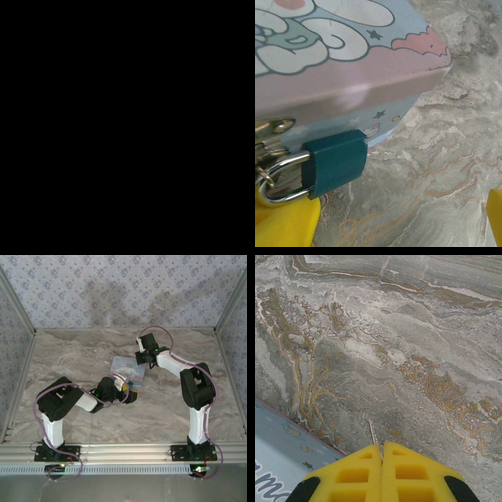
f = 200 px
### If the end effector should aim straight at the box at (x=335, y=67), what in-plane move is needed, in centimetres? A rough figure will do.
2 cm left and 6 cm up, roughly.

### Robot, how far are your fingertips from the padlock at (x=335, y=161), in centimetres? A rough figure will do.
I estimate 4 cm.

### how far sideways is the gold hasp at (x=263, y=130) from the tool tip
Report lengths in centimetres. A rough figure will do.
It comes to 4 cm left.

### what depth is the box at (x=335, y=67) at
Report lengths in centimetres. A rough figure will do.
Depth: 6 cm.

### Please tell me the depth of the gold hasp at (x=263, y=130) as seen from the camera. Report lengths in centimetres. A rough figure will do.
The gold hasp at (x=263, y=130) sits about 5 cm away.

